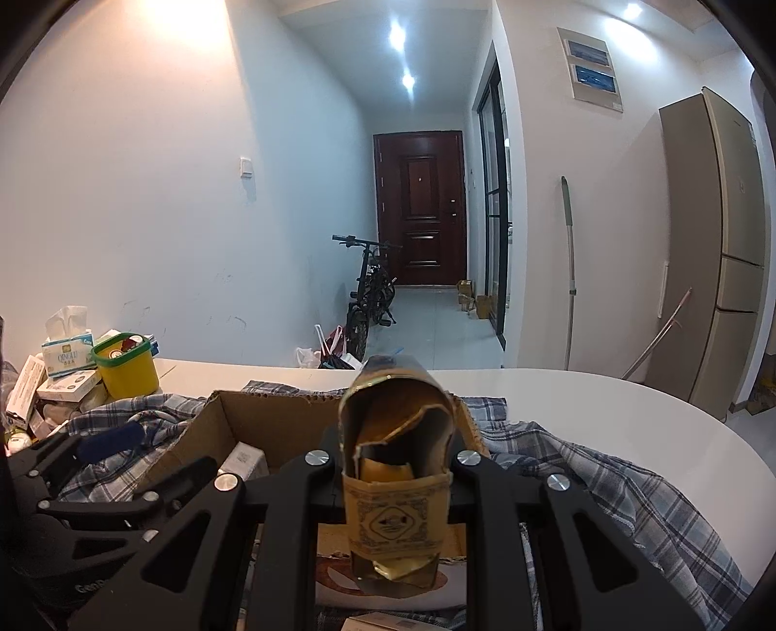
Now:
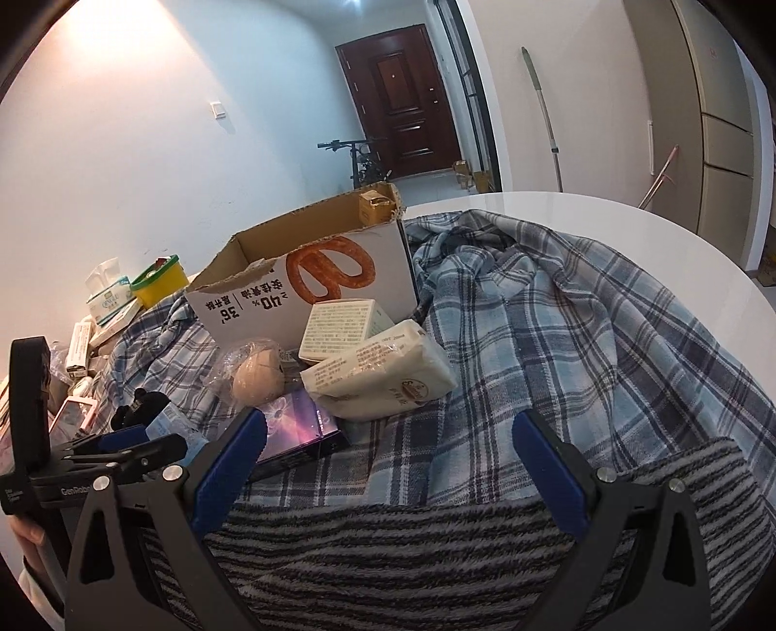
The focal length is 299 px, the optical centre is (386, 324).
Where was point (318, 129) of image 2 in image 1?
[336, 219]
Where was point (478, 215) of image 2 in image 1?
[547, 442]
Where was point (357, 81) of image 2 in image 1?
[384, 176]
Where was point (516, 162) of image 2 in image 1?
[531, 300]
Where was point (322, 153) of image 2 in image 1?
[335, 247]
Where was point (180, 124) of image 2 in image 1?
[203, 170]
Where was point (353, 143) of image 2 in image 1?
[367, 244]
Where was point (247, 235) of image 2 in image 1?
[232, 398]
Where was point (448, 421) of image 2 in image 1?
out of view
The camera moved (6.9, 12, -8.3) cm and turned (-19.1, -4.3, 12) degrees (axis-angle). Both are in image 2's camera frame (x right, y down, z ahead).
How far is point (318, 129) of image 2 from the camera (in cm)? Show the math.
Match in image 1: (336, 219)
Lens distortion: too large to triangulate
Depth by eye ≈ 211.5 cm
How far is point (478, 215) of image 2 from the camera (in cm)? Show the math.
Match in image 1: (547, 442)
Lens distortion: too large to triangulate
Depth by eye ≈ 31.5 cm
